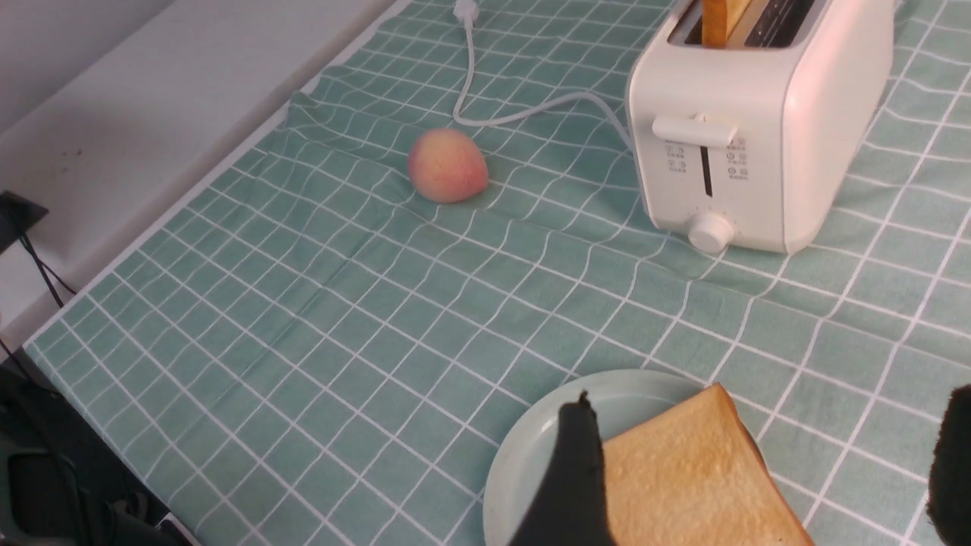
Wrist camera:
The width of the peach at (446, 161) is 75 millimeters.
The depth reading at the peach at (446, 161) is 668 millimeters.
